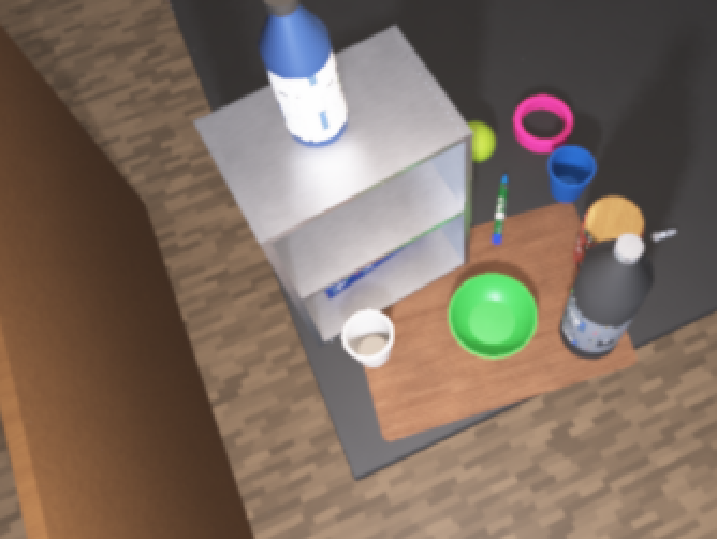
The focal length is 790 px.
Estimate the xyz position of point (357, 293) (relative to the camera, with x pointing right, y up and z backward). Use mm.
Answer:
(0, -35, -1188)

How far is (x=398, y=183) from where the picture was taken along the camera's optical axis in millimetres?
1042

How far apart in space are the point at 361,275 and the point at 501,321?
0.218 m

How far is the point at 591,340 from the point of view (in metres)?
1.036

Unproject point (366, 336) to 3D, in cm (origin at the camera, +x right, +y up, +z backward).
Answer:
(1.2, -9.6, -116.1)

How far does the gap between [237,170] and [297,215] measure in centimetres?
8.8

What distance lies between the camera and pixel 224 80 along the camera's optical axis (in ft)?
4.512

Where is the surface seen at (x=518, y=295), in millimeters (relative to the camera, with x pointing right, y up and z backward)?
(235, -38, -1145)

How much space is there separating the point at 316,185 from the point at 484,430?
1215 millimetres

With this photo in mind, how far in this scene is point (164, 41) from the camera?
2.464 metres

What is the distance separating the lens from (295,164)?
33.85 inches

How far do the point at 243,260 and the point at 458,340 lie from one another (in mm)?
1136

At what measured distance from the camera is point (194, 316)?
2111mm

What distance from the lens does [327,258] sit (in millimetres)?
1014

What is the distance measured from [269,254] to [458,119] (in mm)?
252

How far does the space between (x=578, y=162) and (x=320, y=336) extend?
473 millimetres

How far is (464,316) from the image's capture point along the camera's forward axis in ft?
3.791

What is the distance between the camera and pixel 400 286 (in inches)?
46.58
